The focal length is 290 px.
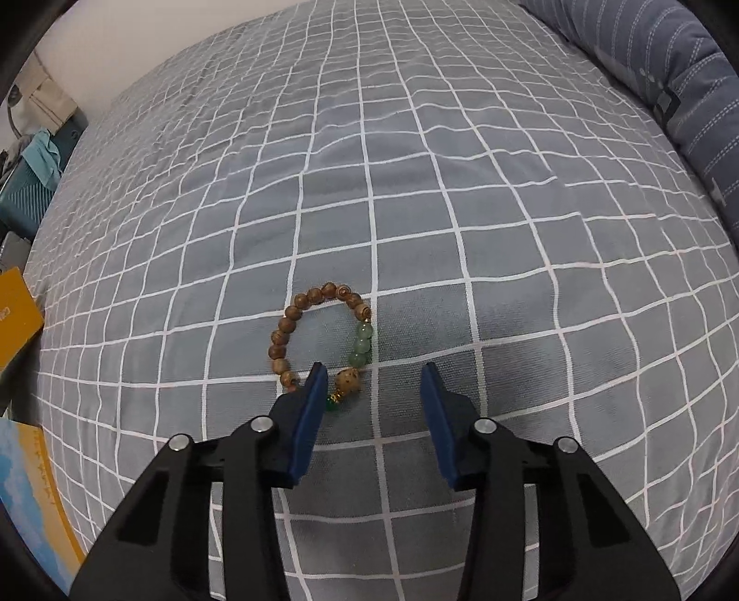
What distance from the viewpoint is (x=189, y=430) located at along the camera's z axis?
129 mm

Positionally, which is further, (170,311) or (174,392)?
(170,311)

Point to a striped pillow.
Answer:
[669, 92]

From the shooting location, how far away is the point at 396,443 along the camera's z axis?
4.59 inches

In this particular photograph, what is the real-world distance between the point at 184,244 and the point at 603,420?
1.009 feet

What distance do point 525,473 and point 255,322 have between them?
0.148 metres

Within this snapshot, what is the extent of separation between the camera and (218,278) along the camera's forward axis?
17.1 cm

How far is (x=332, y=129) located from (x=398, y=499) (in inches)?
10.92

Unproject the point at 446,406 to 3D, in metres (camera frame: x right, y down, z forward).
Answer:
(0.022, 0.034, 0.087)

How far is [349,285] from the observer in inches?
6.09

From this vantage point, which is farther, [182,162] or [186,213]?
[182,162]

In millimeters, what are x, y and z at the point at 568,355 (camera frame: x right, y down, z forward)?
(99, 28, 121)

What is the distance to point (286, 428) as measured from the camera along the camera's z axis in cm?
7.5

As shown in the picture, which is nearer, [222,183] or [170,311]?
[170,311]

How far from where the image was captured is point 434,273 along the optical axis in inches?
5.95

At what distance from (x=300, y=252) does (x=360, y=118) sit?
154 millimetres

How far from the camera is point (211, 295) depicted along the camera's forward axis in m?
0.166

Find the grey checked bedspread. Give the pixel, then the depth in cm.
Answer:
(461, 186), 17.8 cm

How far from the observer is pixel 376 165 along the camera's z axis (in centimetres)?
19.4
